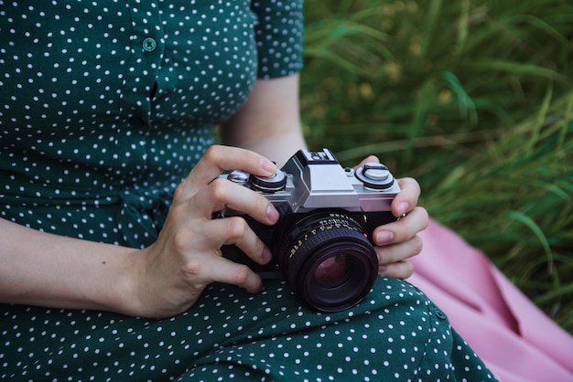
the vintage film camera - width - 12.2 cm
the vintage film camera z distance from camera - 64.8 cm
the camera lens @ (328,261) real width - 6.1 cm
